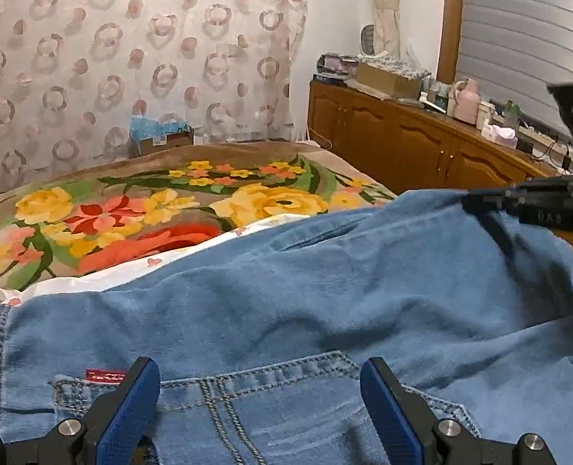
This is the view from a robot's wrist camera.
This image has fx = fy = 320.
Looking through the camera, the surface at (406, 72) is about 59 inches away.
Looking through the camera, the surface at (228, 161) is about 45 inches away.
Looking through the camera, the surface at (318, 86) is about 76 inches away.
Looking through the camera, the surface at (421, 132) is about 54 inches away.
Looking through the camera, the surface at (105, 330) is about 4 inches away.
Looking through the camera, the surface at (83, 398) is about 3 inches away.
